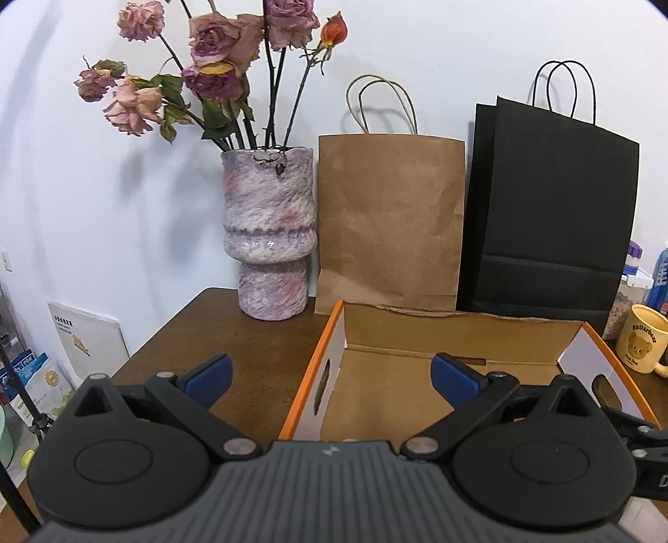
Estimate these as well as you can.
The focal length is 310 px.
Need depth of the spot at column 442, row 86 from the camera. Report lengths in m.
0.382
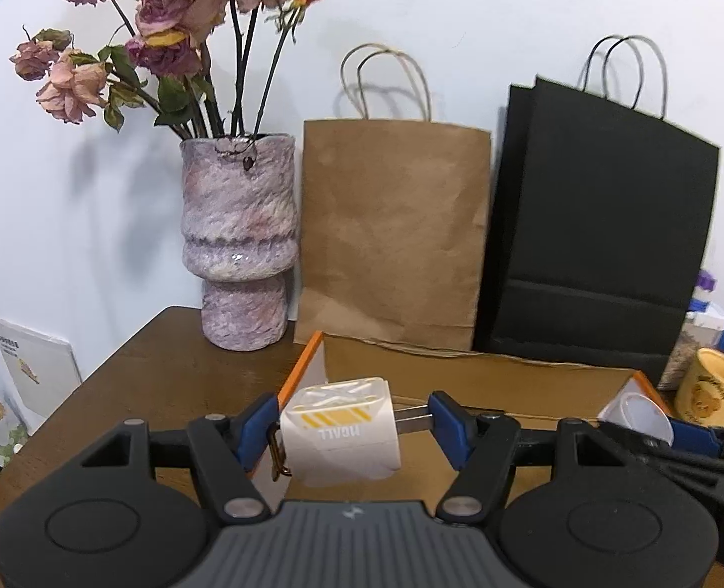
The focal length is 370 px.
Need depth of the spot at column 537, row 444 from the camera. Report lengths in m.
0.090
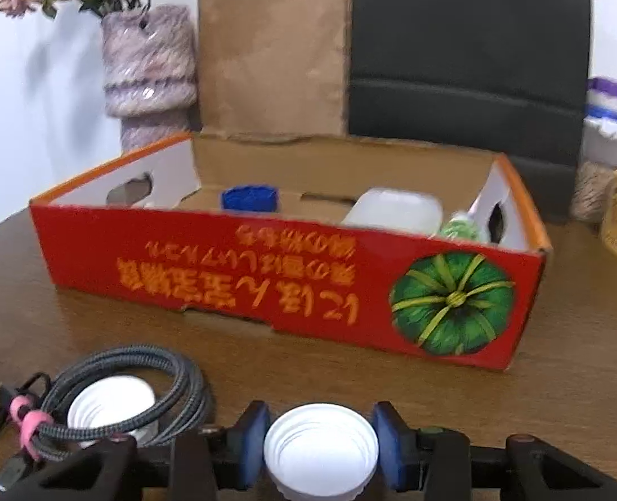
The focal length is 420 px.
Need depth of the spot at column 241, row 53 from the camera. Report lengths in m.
0.494
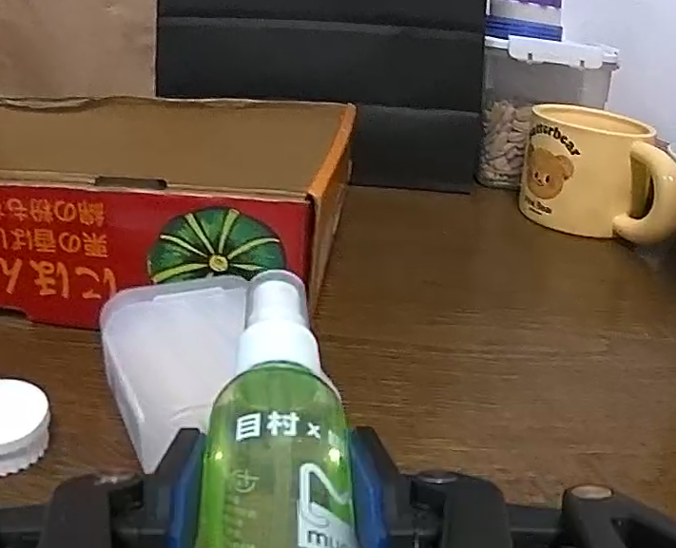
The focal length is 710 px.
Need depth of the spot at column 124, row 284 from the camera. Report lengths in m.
0.302
